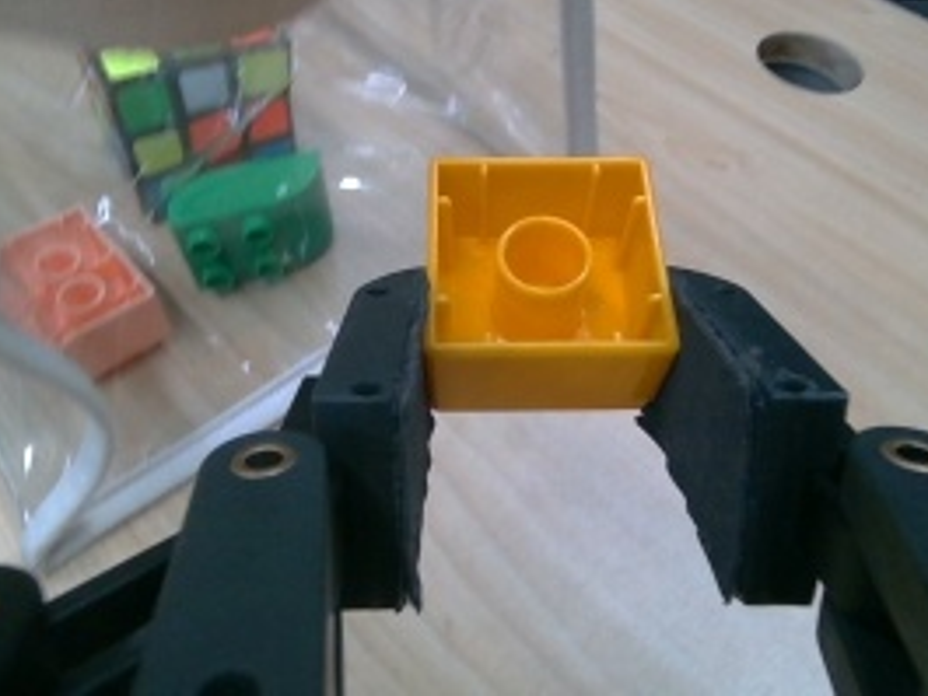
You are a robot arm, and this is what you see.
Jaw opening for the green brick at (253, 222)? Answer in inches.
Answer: Around 1.8 inches across.
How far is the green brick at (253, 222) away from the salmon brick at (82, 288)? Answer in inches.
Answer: Looks like 2.0 inches.
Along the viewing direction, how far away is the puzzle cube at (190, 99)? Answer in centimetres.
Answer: Its depth is about 23.5 centimetres.
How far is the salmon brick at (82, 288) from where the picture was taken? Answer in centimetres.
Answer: Maybe 21.5 centimetres.
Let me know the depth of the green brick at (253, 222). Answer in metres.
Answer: Maybe 0.227 metres.
